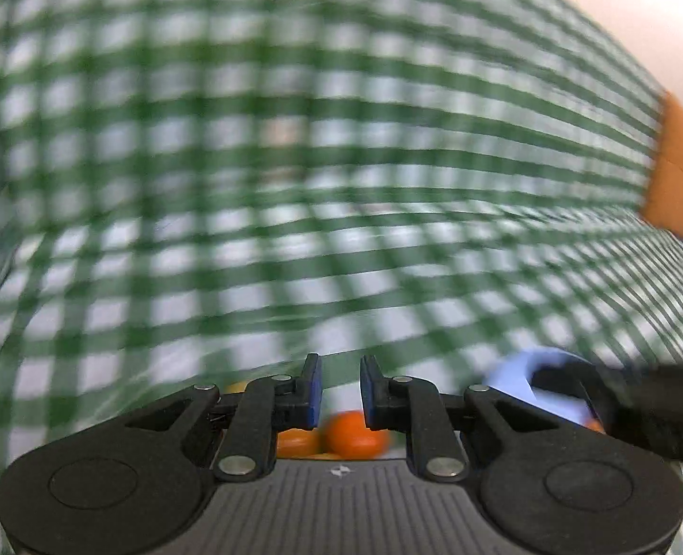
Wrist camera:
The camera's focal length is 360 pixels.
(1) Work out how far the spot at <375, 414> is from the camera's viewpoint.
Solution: 3.9 inches.
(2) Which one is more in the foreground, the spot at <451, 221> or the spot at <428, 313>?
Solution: The spot at <428, 313>.
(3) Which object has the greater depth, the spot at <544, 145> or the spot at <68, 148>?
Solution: The spot at <544, 145>.
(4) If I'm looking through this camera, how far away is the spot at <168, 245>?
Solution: 12.5 inches.
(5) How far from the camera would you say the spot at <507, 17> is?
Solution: 14.8 inches.
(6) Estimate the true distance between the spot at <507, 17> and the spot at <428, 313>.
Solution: 18.0 inches.
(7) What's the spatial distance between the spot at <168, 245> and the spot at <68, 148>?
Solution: 6.3 inches.
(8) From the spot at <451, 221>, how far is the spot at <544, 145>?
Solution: 10.7 inches.
